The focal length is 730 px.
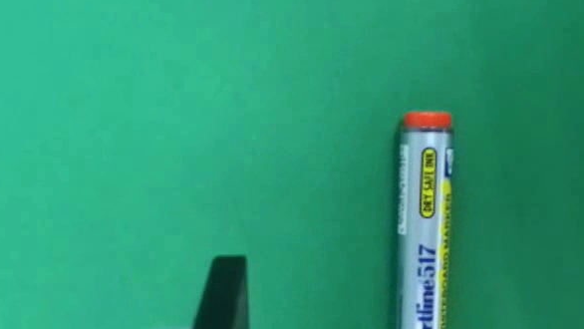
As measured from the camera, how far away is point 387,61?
10.58 inches

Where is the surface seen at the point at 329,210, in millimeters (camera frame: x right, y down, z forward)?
(14, 17, 269)

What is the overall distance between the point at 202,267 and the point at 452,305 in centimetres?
9.5

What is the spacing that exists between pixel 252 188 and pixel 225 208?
0.040 feet

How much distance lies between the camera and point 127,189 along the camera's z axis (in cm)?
26.6

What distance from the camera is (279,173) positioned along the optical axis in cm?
26.8

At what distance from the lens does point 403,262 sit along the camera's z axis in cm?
25.9

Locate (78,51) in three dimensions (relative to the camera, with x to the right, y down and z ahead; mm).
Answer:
(-76, -40, 265)

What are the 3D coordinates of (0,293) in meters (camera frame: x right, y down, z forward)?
(-0.105, 0.047, 0.266)

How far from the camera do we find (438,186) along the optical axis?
0.831ft

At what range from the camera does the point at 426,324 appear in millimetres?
257

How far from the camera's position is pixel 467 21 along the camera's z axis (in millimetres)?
269

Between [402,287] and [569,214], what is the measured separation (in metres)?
0.07

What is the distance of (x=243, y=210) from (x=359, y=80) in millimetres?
64

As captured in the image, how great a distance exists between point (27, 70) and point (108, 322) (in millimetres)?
95

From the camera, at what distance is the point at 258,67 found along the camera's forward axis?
26.7 cm

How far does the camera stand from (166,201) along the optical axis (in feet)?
0.88

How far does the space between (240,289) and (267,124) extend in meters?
0.13
